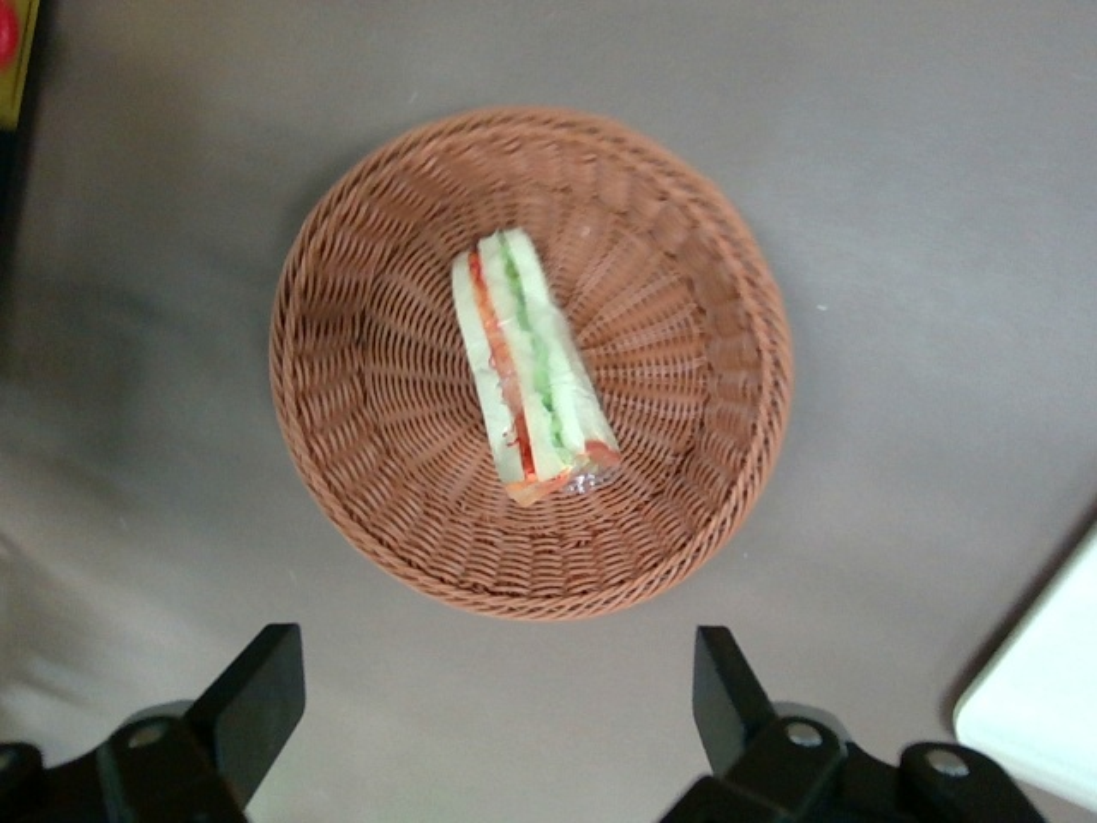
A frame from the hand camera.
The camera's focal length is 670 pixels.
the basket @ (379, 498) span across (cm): 29.2
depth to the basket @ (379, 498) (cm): 42.7
